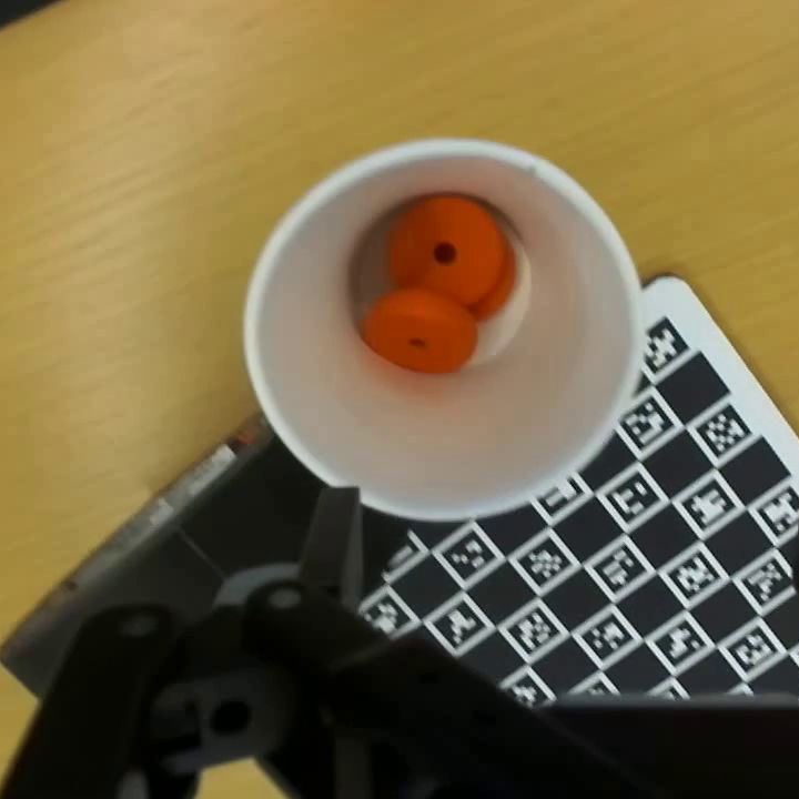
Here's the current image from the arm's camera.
1. Of the white cup located at column 452, row 445 and the orange disc located at column 422, row 334, which object has the smaller physical size?
orange disc
2. Which vertical direction in the frame gets the checkered board located at column 605, row 592 over to the white cup located at column 452, row 445?
up
3. Across the image, toward the checkered board located at column 605, row 592, which way does the white cup located at column 452, row 445 need to go? Left or right?
right
4. With the checkered board located at column 605, row 592 as the goal, is the required motion of the orange disc located at column 422, row 334 to the left or to the right in the image?
right
5. If someone slid the orange disc located at column 422, row 334 over to the checkered board located at column 605, row 592, would it travel up or down in the frame?
down
